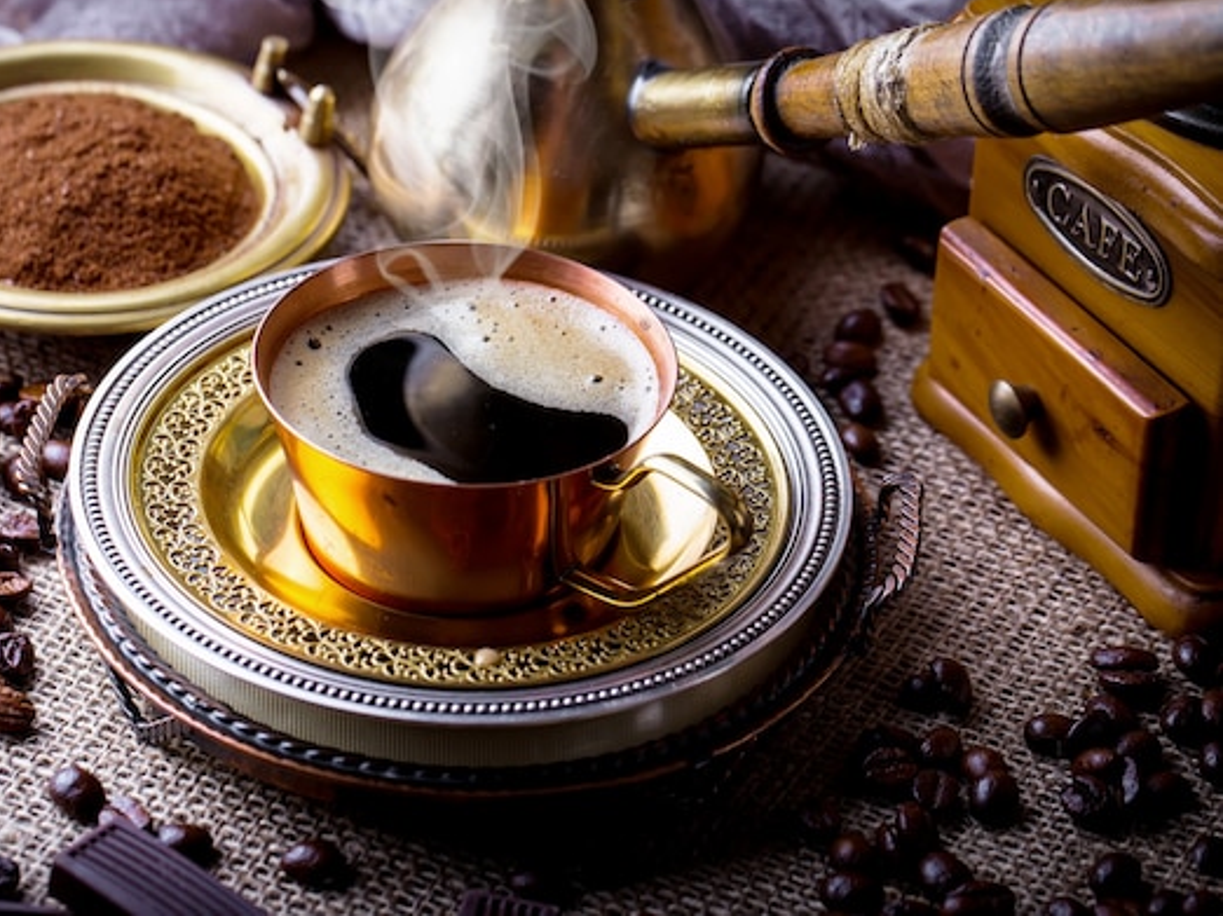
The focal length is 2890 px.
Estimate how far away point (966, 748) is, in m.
0.55
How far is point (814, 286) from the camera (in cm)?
68.4
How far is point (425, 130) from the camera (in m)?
0.64
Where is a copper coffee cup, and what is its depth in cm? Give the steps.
Location: (476, 518)
Edges: (251, 354), (711, 565)
Size in pixels = √((711 − 251)² + (565 − 354)²) = 506 px
Physical size ≈ 9.1 cm
Depth = focal length × physical size ÷ size in pixels = 2890 × 9.1 ÷ 506 = 52.0 cm
